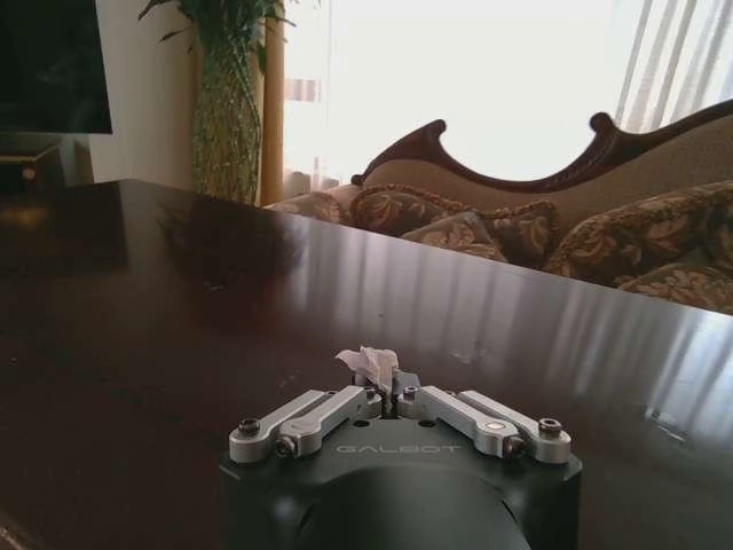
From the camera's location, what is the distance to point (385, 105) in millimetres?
2336

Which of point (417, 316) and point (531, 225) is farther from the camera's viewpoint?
point (531, 225)

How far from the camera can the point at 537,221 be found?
142.9 centimetres

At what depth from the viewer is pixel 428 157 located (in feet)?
5.66

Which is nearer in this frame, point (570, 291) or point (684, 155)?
point (570, 291)

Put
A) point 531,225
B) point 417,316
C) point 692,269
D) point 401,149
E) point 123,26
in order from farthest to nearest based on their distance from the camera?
1. point 123,26
2. point 401,149
3. point 531,225
4. point 692,269
5. point 417,316

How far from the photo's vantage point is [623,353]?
1.099ft

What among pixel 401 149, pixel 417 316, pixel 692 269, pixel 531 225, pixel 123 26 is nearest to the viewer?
pixel 417 316

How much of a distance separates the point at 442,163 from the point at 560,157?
2.298ft

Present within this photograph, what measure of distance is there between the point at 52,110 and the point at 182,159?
88.3 cm

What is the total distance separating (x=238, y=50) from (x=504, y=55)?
117.3cm

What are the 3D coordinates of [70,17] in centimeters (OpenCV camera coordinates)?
(-119.7, -107.1, 182.6)

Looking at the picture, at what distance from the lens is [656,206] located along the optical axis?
49.37 inches

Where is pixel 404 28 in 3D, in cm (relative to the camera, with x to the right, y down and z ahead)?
(21.3, -122.1, 217.4)

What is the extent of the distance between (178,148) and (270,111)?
63.8 centimetres

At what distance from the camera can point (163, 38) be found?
7.619ft

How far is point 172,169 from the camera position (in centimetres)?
272.0

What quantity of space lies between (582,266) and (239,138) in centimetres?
160.4

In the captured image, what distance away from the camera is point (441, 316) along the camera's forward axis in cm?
36.6

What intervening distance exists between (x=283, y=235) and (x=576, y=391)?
0.36 m

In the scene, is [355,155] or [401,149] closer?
[401,149]

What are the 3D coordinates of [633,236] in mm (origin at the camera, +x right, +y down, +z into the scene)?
(770, -116, 1256)

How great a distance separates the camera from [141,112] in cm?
244.3
